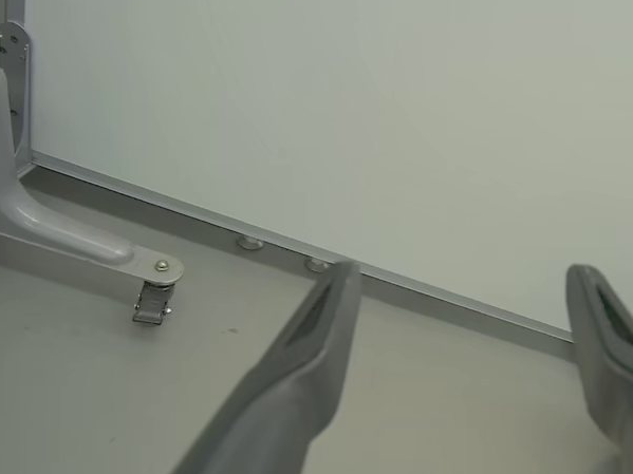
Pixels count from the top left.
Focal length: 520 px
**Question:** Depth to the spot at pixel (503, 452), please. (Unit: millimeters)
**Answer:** About 665 millimeters

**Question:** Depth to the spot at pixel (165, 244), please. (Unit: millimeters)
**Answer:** About 819 millimeters

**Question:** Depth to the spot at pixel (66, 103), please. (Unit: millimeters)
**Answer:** About 719 millimeters

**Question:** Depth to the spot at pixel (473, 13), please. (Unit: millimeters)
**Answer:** About 560 millimeters

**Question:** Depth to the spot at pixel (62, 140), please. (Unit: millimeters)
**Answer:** About 748 millimeters

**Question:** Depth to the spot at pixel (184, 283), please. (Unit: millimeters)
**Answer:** About 767 millimeters

